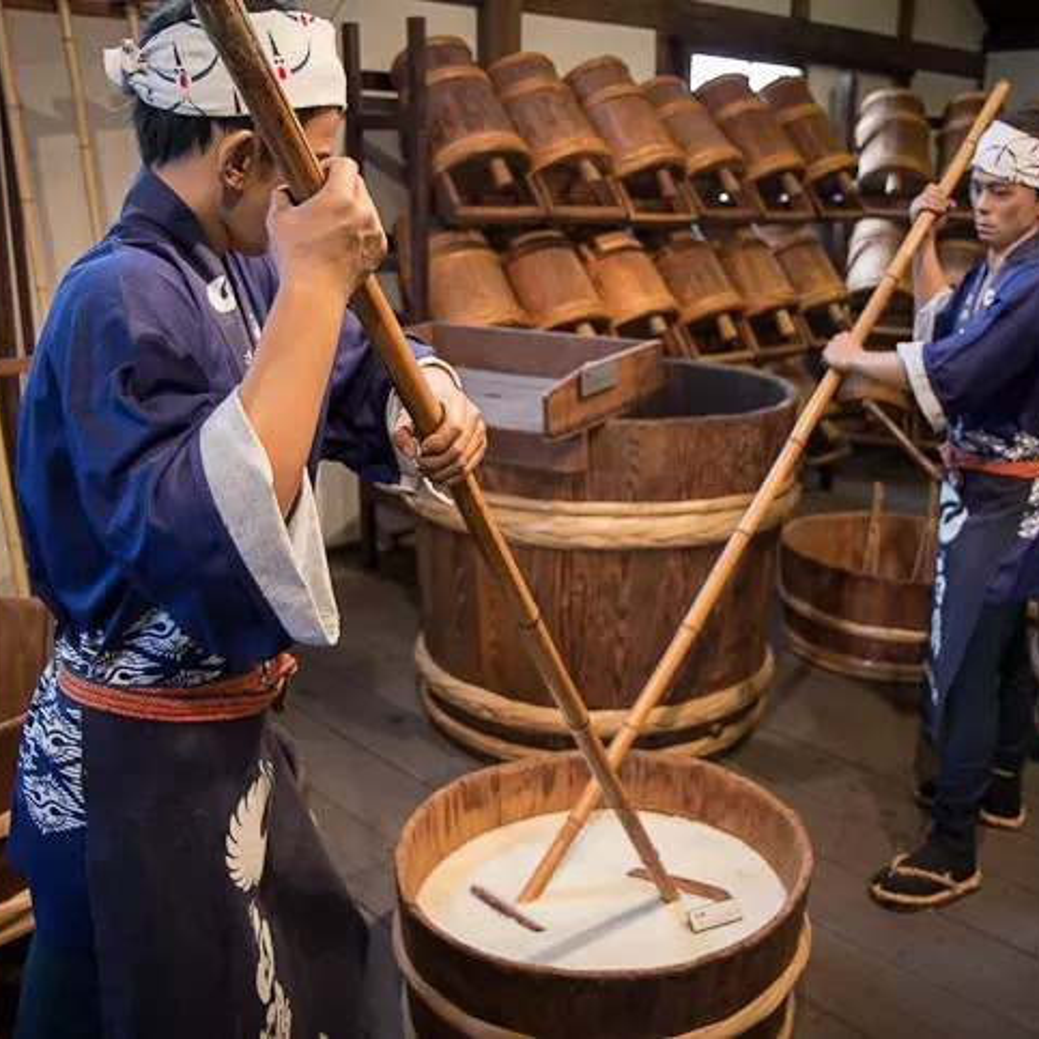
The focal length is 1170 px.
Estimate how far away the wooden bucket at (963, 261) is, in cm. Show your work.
Edges: (954, 238), (954, 287)
True span ~ 27.1 cm
Span in pixels = 287 - 238 = 49 px
Distance = focal length * true span / span in pixels = 1170 * 27.1 / 49 = 647.1 cm
